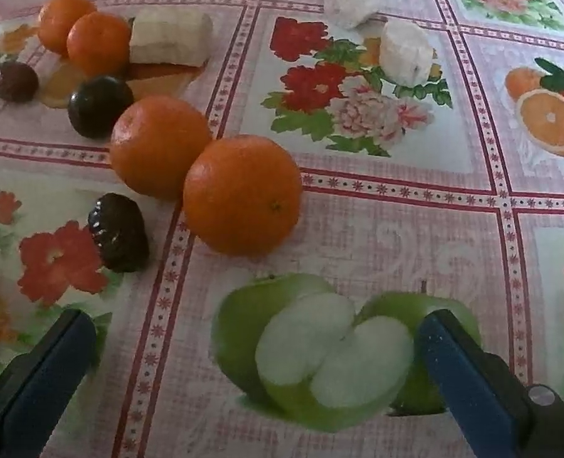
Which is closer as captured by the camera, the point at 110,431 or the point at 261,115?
the point at 110,431

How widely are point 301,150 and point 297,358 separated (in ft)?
0.256

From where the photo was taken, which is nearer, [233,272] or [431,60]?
[233,272]

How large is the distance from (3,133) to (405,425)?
0.207 m

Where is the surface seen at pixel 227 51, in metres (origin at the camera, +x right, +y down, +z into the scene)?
(-0.026, -0.088, 0.176)

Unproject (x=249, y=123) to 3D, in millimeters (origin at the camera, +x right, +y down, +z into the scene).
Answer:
(-13, -43, 154)

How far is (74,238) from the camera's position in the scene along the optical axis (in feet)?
0.416

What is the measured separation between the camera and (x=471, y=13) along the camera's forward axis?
7.87 inches

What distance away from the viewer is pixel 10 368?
2.77 inches

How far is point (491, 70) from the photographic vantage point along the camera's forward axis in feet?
0.568

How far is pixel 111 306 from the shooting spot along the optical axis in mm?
116

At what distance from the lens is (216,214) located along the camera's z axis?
10.5 cm

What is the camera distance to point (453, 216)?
0.135m

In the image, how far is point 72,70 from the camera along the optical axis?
16.8 cm

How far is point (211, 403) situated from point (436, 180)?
0.372 ft

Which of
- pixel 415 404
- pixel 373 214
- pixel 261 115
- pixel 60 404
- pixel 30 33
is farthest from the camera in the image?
pixel 30 33

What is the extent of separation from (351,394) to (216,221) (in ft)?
0.212
